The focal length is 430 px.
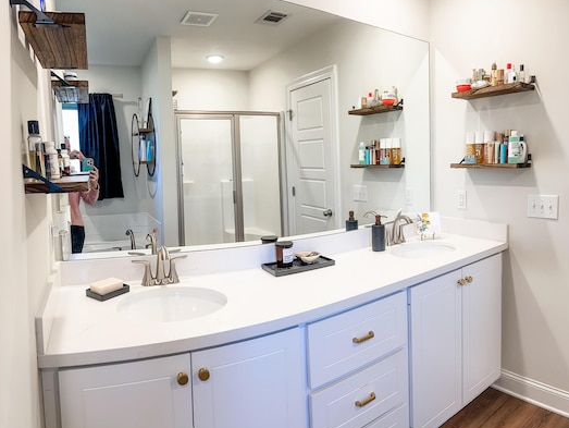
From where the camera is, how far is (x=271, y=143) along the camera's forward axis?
84.4 inches

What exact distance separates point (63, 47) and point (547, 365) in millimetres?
2686

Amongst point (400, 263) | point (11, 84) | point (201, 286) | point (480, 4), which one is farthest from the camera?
point (480, 4)

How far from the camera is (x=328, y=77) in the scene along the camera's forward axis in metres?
2.33

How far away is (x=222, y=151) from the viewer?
1980mm

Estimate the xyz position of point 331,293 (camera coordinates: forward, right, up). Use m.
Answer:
(1.61, 0.17, -0.30)

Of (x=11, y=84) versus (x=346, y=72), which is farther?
(x=346, y=72)

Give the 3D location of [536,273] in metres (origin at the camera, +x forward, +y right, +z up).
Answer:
(2.35, 1.38, -0.33)

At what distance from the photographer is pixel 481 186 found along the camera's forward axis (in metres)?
2.55

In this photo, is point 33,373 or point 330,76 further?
point 330,76

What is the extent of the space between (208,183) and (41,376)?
1019mm

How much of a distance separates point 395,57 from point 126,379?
7.43 feet

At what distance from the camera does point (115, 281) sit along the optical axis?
1630 mm

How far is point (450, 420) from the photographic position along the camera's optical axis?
2271 mm

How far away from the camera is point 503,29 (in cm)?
237

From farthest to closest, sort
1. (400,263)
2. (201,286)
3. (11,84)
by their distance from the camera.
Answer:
1. (400,263)
2. (201,286)
3. (11,84)

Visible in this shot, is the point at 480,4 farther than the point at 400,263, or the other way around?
the point at 480,4

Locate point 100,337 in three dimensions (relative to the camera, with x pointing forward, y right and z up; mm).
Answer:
(1244, -528, -353)

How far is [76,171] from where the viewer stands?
1605 mm

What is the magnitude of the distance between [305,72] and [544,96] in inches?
49.0

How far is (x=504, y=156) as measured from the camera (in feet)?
7.61

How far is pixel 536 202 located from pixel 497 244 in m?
0.30

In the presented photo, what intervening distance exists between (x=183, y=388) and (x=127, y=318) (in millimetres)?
418
